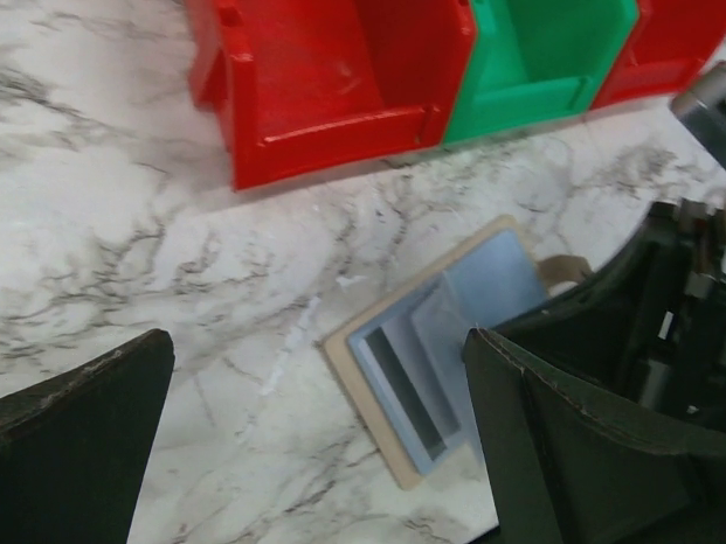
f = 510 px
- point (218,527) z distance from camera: 25 centimeters
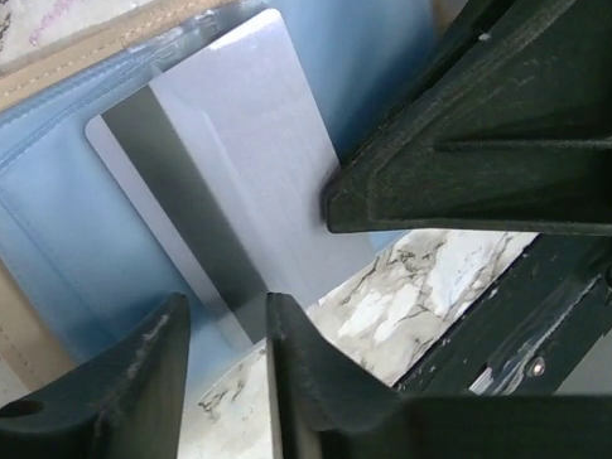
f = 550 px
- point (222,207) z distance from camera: 14 centimeters
